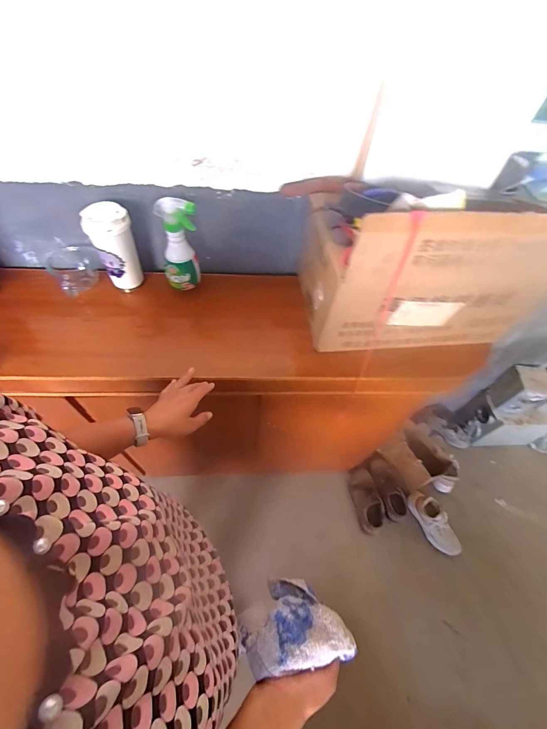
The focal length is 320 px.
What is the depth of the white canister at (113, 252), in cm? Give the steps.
Endpoints: (94, 203), (141, 285)
Real size ≈ 21.0 cm
Apparent size = √((141 − 94)² + (285 − 203)²) = 95 px
Depth = focal length × real size ÷ apparent size = 320 × 21.0 ÷ 95 = 70.7 cm
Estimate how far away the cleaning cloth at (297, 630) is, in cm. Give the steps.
Endpoints: (240, 643), (356, 643)
Real size ≈ 15.2 cm
Apparent size = 356 − 240 = 116 px
Depth = focal length × real size ÷ apparent size = 320 × 15.2 ÷ 116 = 41.9 cm
